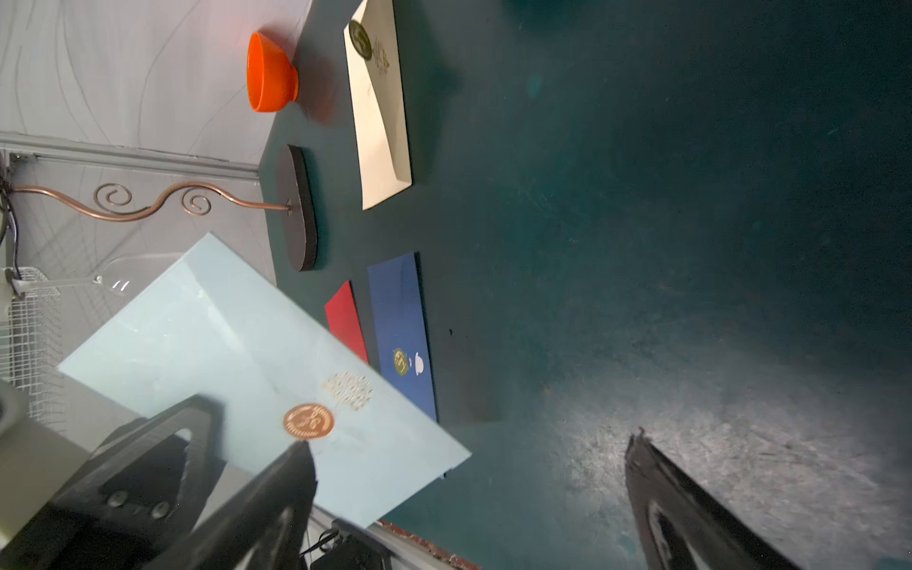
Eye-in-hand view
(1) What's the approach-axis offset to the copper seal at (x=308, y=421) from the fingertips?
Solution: about 80 millimetres
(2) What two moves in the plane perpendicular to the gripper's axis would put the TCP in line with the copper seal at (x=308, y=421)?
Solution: left: 100 millimetres, then down: 77 millimetres
